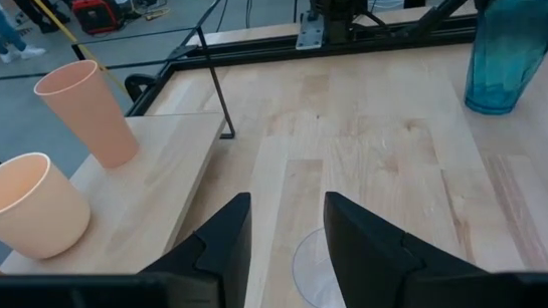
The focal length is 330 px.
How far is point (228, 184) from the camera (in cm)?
44.4
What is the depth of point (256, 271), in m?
0.342
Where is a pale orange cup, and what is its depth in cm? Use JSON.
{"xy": [25, 204], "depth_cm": 29.6}
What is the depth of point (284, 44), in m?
0.682
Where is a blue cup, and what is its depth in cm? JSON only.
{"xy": [523, 20], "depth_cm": 34.3}
